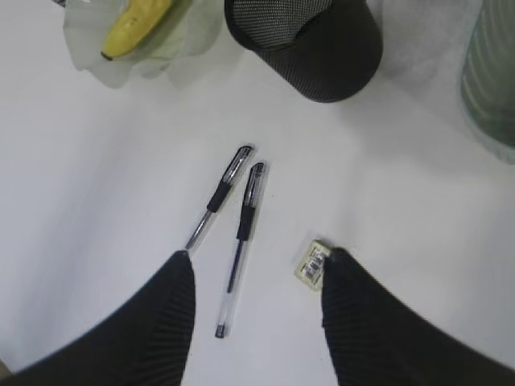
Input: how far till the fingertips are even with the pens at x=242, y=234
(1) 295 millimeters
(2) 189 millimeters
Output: (2)
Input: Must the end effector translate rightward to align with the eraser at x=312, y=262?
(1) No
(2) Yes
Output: (2)
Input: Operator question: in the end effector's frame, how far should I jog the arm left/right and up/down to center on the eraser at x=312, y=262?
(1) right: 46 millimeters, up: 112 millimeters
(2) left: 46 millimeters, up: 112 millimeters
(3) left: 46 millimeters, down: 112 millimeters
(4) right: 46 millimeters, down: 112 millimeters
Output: (4)
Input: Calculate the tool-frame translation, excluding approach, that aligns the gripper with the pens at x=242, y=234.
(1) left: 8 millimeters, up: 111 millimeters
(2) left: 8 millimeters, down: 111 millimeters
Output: (2)
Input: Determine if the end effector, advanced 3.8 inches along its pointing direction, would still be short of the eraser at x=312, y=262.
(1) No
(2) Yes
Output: (2)
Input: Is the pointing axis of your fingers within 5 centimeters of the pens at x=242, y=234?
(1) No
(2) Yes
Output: (1)
